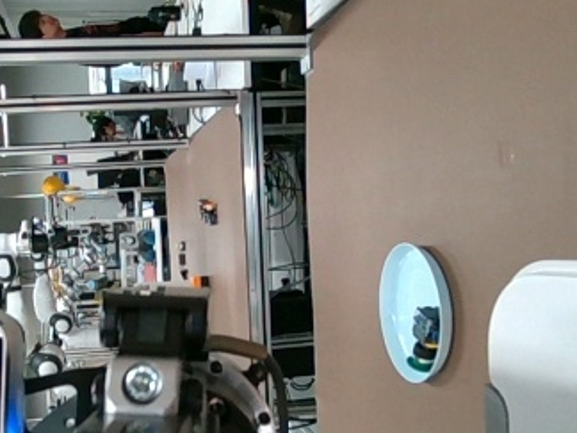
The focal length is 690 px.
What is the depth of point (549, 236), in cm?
64.1
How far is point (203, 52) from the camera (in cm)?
132.6
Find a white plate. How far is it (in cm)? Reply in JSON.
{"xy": [412, 284], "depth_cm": 88.9}
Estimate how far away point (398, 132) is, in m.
0.96
